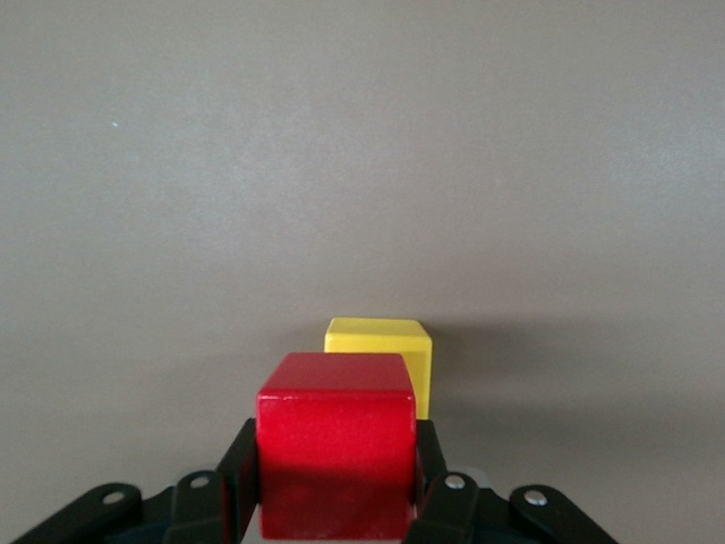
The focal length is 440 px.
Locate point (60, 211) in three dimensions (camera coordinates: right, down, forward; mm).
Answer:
(-170, -36, 242)

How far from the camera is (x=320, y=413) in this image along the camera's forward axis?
0.138 metres

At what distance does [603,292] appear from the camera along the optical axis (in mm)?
251

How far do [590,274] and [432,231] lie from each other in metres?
0.095

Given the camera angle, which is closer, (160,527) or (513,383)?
(160,527)

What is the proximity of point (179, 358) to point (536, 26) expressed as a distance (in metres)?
0.272

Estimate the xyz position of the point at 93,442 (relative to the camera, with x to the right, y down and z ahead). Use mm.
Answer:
(-159, 96, 253)

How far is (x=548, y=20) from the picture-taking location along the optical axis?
0.238m

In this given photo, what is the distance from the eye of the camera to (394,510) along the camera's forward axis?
138 mm

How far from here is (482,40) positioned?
23.9 cm

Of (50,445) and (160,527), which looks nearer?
(160,527)

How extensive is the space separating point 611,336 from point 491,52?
6.86 inches

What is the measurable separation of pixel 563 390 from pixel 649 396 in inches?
2.04

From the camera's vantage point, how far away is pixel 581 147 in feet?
0.801

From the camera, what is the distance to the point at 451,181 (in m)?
0.244

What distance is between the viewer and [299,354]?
18.6cm

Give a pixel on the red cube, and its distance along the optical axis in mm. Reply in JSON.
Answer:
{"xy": [335, 444], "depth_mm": 137}
